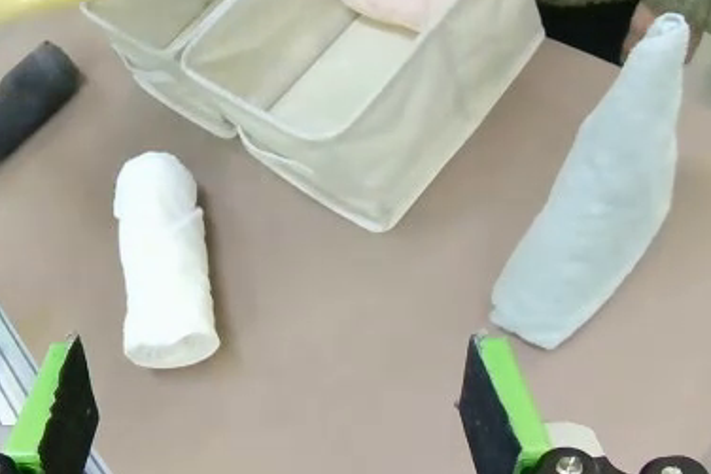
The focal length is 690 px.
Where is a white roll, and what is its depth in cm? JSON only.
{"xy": [169, 284], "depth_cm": 59.1}
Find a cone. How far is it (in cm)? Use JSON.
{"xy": [596, 195], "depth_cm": 42.7}
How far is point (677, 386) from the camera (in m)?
0.430
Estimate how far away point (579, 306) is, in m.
0.472
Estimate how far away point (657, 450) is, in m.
0.413
